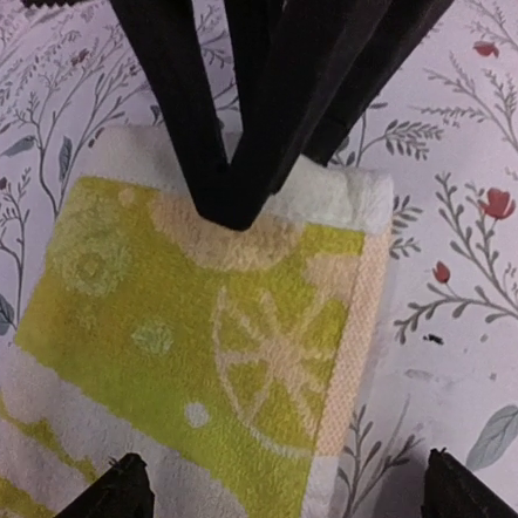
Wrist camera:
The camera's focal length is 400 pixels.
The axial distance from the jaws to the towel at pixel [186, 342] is 3 centimeters.
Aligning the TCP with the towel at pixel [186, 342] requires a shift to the left.
